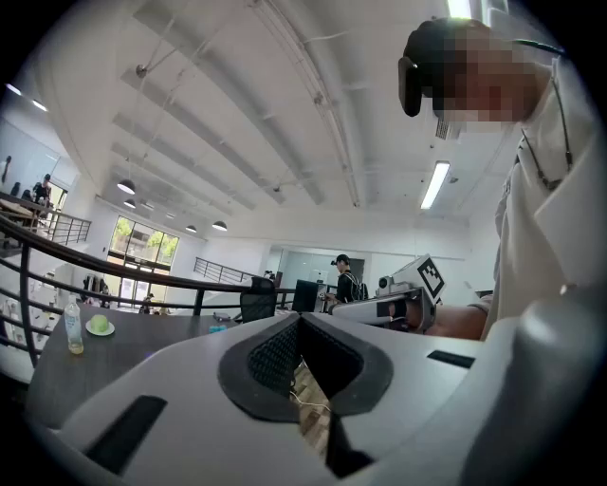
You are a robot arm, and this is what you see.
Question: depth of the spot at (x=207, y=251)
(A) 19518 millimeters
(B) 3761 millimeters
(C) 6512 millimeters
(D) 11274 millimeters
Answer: C

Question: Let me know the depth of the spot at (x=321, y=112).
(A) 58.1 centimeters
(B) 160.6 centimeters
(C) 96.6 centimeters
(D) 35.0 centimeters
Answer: B

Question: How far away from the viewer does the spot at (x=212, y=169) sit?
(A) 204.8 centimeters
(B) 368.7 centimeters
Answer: B

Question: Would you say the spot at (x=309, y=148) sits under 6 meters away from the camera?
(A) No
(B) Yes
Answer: B

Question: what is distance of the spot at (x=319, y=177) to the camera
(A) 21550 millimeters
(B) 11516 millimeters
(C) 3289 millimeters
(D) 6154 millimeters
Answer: C

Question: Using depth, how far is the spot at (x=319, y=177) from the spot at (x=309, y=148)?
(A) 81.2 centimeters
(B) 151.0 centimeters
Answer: A

